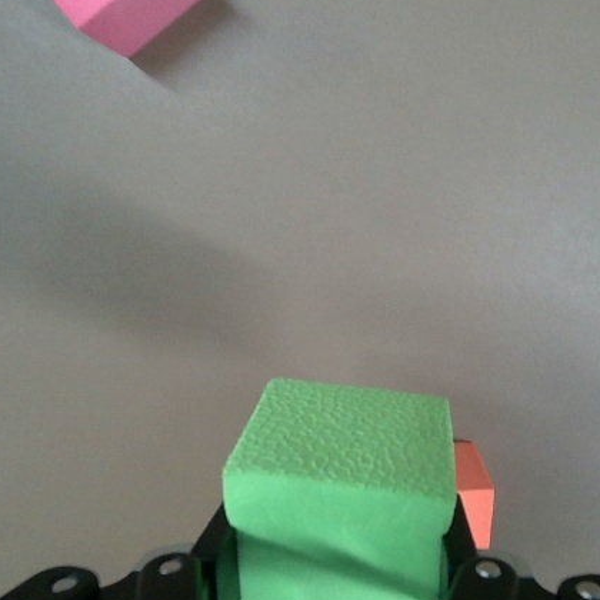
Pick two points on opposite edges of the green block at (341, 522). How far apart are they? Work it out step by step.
Actual size ~ 5.4 cm
Opposite edges: (232, 522), (449, 522)
Size in the image = 449 - 232 = 217 px
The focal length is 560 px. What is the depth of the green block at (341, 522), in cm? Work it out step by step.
Distance from the camera = focal length * actual size / size in the image = 560 * 5.4 / 217 = 13.9 cm
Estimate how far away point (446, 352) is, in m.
0.359
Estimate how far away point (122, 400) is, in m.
0.357
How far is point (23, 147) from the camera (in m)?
0.312
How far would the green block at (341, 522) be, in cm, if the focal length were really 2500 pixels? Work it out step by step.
Distance from the camera = focal length * actual size / size in the image = 2500 * 5.4 / 217 = 62.2 cm
